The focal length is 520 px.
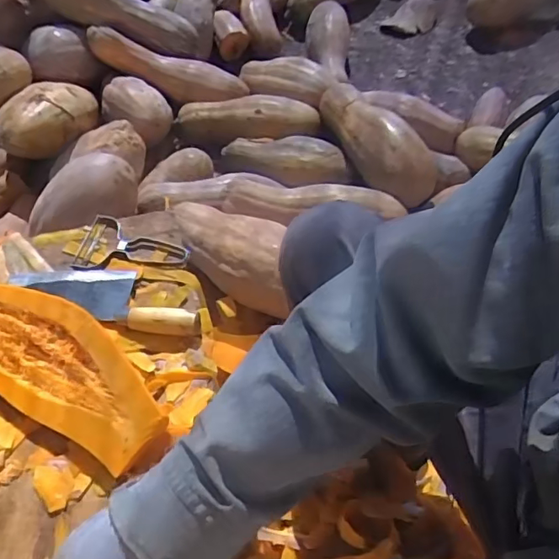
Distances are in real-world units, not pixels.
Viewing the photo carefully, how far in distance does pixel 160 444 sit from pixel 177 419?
31mm

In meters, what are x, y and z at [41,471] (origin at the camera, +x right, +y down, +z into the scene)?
(-0.235, 0.189, 0.516)

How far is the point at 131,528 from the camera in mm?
361

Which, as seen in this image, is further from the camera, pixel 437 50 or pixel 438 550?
pixel 437 50

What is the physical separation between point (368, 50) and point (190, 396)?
98.1 centimetres

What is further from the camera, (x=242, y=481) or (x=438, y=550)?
(x=438, y=550)

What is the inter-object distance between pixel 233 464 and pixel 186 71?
35.62 inches

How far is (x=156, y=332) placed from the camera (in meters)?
0.604

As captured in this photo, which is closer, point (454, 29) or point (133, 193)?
point (133, 193)

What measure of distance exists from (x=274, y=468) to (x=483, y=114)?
108.5cm

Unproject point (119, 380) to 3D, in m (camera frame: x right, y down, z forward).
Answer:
(-0.157, 0.099, 0.513)

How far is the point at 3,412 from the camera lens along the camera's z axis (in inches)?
21.85

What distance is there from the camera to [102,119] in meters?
1.050

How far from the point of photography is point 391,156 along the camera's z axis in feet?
2.996

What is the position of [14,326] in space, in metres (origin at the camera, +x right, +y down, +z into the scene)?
(-0.284, 0.050, 0.560)

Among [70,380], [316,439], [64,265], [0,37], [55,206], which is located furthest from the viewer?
[0,37]

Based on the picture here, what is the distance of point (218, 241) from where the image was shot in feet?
2.554

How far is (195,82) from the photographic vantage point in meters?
1.076

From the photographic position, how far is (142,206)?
902 millimetres

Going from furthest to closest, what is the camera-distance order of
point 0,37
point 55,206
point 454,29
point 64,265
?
1. point 454,29
2. point 0,37
3. point 55,206
4. point 64,265

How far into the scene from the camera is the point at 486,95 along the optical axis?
1.199 metres

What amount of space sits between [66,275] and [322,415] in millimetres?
442

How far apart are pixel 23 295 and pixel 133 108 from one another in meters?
0.595
